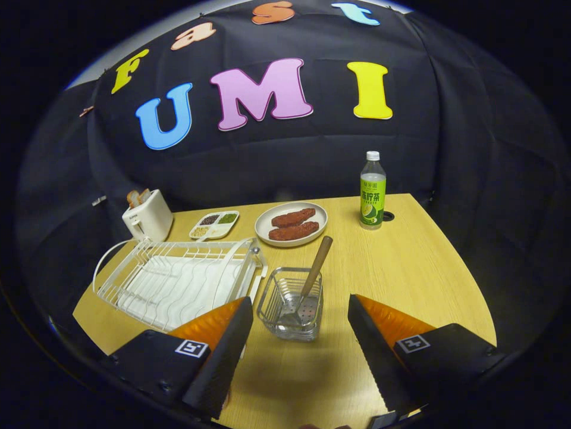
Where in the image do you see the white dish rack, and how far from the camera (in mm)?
[177,280], 416 mm

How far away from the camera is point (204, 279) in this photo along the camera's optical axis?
40.7 centimetres

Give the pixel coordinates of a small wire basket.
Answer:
[292,310]

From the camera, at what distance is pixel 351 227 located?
0.491 meters

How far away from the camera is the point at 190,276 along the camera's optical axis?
1.386 feet

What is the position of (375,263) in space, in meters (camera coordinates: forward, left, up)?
(0.362, -0.186, -0.116)

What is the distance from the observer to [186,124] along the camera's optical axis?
63.7 cm

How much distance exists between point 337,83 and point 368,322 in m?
0.771

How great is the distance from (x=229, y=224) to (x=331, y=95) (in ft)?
2.061

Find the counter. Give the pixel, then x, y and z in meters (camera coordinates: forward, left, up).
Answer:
(421, 280), at (0.287, -0.259, -0.143)

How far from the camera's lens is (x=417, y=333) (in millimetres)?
67

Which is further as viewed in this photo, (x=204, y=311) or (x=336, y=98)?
(x=336, y=98)

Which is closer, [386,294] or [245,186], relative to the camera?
[386,294]

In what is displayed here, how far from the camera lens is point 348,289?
324 mm

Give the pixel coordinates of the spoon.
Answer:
(308, 283)

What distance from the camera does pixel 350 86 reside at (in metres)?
0.532

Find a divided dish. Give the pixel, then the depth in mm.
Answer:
[215,224], 643 mm

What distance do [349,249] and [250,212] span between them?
39.6 centimetres

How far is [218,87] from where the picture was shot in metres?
0.555

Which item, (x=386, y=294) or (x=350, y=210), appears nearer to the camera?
(x=386, y=294)

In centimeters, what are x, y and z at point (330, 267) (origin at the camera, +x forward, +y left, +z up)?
(38.6, -9.3, -12.8)

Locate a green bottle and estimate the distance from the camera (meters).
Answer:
(372,193), 0.425 meters

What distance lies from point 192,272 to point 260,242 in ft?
0.679
